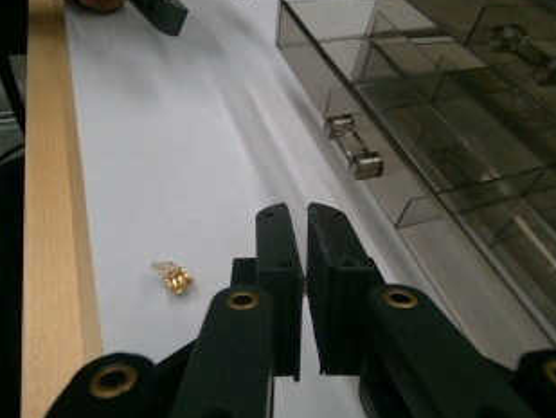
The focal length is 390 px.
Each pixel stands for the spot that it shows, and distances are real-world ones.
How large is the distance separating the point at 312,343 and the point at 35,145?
0.201m

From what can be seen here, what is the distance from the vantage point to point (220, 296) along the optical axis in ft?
0.229

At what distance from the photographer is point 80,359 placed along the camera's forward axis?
15.8cm

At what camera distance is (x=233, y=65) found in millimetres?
284

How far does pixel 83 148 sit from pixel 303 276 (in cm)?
17.9

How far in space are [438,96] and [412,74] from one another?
24 millimetres

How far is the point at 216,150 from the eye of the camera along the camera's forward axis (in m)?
0.224

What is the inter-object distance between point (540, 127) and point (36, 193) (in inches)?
9.66

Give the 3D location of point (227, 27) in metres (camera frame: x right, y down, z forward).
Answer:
(-0.042, -0.149, 0.320)

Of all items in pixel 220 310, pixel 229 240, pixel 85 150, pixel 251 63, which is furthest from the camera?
pixel 251 63

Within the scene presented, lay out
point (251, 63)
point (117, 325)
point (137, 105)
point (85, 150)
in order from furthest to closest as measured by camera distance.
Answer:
point (251, 63) > point (137, 105) > point (85, 150) > point (117, 325)

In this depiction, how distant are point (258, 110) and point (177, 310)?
0.473ft

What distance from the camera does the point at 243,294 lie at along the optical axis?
0.230 ft

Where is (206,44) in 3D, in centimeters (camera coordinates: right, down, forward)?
(-5.5, -12.7, 29.8)

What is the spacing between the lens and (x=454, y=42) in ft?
0.639

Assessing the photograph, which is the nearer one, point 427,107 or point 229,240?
point 229,240

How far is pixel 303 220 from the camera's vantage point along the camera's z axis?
0.652ft

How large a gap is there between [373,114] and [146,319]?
122mm

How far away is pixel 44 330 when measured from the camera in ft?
0.536

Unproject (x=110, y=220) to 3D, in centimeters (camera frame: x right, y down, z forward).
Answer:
(-7.9, 0.6, 18.2)

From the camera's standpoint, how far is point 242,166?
218mm

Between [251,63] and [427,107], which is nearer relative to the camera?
[427,107]

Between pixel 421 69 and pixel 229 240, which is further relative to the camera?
pixel 421 69
